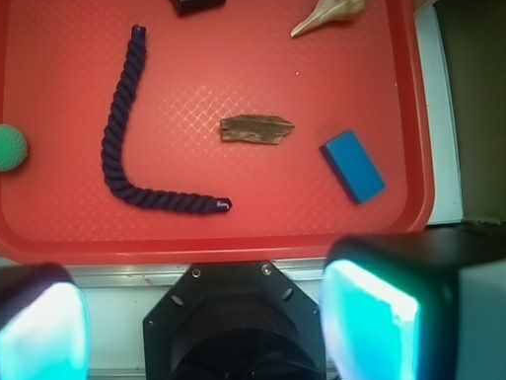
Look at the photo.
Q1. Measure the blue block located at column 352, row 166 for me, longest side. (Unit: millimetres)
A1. It comes to about 60 mm.

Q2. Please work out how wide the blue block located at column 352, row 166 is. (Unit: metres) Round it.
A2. Roughly 0.03 m.

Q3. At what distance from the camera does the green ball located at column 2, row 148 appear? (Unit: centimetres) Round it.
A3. 25 cm from the camera.

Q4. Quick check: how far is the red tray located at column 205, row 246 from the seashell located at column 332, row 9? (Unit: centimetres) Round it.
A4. Approximately 23 cm.

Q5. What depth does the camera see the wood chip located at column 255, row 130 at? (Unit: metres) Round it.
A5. 0.27 m from the camera.

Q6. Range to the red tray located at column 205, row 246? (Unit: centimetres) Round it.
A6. 27 cm or so.

